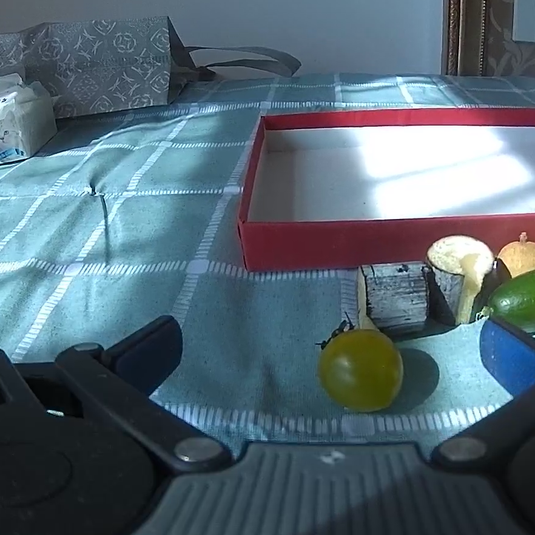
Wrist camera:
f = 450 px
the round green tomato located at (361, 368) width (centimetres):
3
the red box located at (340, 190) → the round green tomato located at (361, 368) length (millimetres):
192
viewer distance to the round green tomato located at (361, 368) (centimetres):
17
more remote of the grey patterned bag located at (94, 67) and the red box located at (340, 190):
grey patterned bag
